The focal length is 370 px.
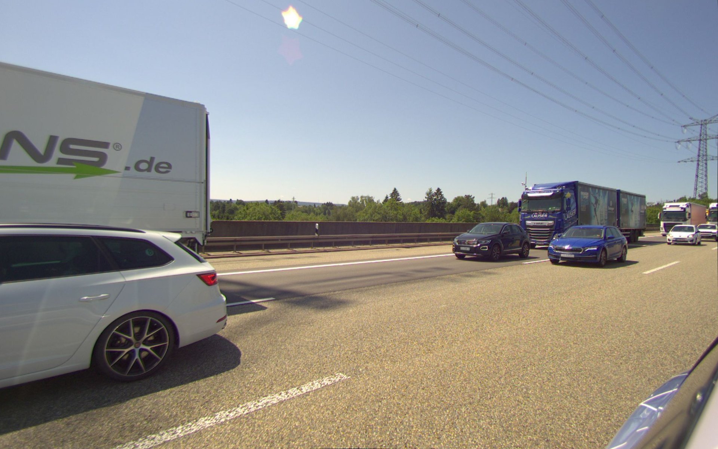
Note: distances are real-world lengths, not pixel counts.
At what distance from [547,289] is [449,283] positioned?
2138mm

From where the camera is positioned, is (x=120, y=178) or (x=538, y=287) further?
(x=538, y=287)

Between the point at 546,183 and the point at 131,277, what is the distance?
23.0m

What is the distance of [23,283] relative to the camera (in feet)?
9.83

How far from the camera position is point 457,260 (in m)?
14.6

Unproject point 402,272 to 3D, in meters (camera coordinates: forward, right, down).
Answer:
(10.90, 1.41, 1.47)

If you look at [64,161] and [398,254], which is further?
[398,254]

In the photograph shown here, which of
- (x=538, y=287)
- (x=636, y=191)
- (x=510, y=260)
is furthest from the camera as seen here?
(x=636, y=191)

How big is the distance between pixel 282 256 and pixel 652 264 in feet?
46.1

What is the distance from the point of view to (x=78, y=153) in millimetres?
5940

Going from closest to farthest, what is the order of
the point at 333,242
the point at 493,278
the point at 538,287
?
1. the point at 538,287
2. the point at 493,278
3. the point at 333,242

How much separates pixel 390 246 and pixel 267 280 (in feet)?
40.9

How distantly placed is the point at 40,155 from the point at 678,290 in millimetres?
12604

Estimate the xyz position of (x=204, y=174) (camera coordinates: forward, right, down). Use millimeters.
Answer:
(7264, -2925, -855)

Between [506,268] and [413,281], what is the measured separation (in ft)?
14.4

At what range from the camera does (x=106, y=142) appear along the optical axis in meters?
6.17

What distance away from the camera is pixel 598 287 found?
8722 millimetres

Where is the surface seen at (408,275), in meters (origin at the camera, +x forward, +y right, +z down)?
(10.29, 1.50, 1.47)

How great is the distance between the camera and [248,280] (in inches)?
363

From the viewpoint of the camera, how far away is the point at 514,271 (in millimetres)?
11444

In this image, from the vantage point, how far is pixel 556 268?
40.0ft

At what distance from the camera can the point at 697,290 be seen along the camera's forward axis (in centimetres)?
827

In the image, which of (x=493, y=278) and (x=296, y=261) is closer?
(x=493, y=278)
